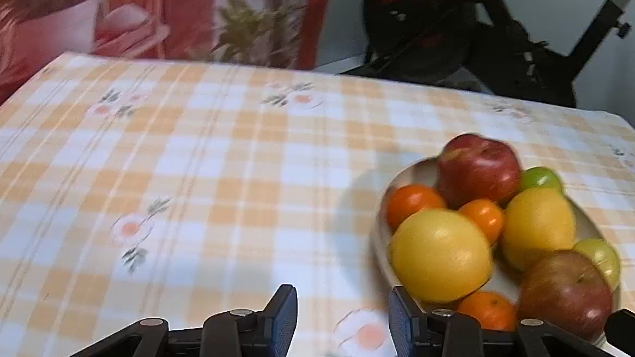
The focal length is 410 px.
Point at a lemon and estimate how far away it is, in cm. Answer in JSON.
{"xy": [437, 251], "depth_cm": 22.1}
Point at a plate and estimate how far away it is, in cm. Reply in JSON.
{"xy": [505, 280], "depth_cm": 26.7}
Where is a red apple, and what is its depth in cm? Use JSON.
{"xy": [474, 167], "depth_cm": 27.5}
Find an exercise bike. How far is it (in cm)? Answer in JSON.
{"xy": [423, 29], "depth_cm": 128.7}
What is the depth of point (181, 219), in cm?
27.3
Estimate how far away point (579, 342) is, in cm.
8.0
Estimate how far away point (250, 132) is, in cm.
36.0
